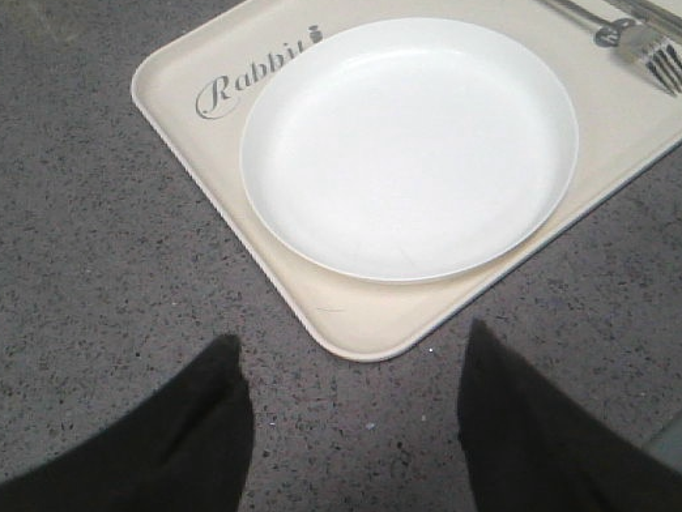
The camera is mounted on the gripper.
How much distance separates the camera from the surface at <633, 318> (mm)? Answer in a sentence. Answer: Its depth is about 295 mm.
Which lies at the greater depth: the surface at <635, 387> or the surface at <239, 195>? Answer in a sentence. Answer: The surface at <239, 195> is further.
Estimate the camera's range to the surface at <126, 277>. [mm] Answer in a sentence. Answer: The surface at <126, 277> sits about 352 mm away.
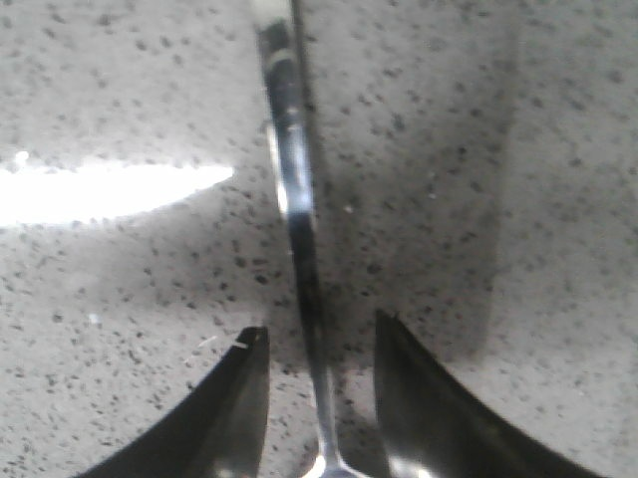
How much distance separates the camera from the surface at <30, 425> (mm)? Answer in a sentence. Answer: Its depth is about 138 mm.
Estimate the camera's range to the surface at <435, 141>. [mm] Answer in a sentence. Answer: The surface at <435, 141> sits about 119 mm away.
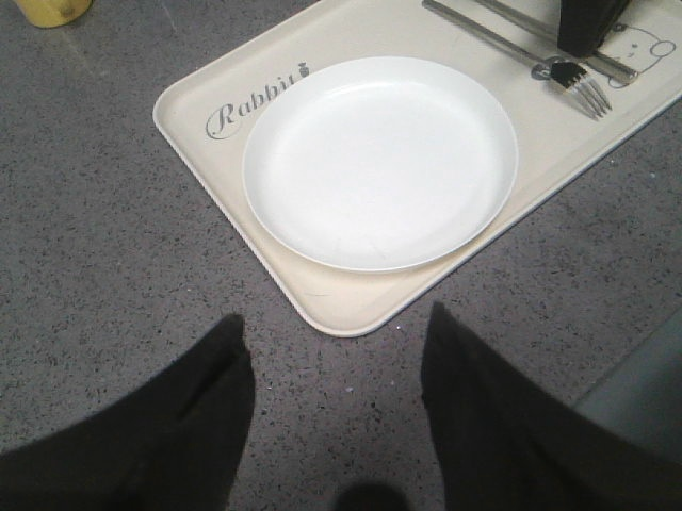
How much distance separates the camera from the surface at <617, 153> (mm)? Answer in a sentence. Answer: Its depth is about 345 mm.
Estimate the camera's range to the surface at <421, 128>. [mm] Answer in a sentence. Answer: The surface at <421, 128> sits about 375 mm away.
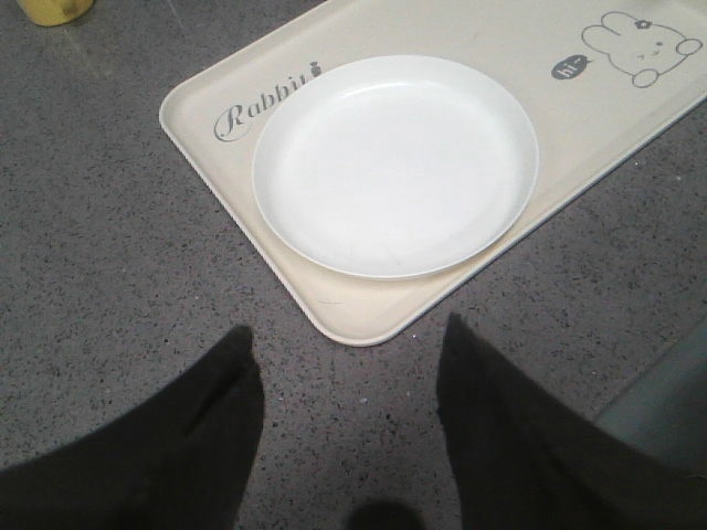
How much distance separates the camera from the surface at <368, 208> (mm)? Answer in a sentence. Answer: Its depth is about 348 mm.
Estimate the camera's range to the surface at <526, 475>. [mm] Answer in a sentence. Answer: The surface at <526, 475> sits about 78 mm away.
